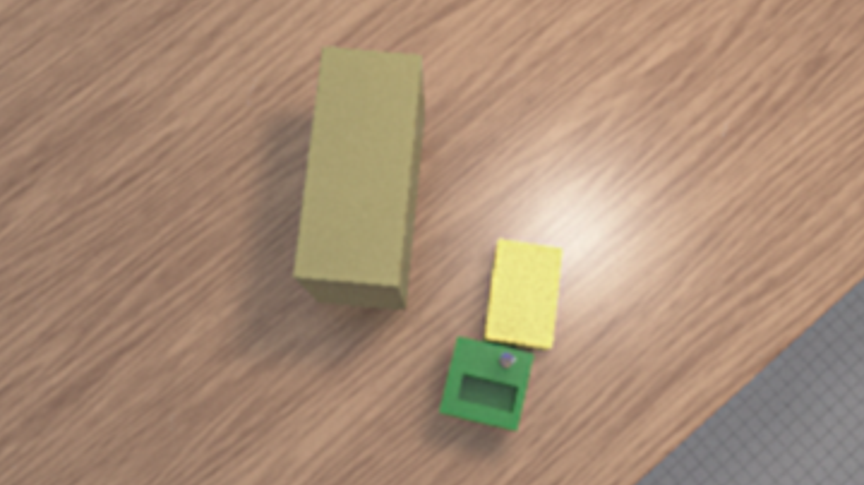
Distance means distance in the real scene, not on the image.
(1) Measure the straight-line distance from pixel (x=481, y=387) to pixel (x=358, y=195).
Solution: 222 mm.
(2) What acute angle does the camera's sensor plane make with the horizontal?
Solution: 13 deg.
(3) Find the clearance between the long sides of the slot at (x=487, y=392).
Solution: 25 mm.
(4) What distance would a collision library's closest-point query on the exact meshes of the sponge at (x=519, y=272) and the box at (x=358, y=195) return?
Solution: 81 mm.
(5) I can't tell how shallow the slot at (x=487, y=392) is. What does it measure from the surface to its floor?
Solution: 27 mm.
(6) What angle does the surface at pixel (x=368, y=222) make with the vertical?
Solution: 90 deg.
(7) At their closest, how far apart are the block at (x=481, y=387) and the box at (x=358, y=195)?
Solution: 60 mm.
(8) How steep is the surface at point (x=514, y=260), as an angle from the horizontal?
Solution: 0 deg.
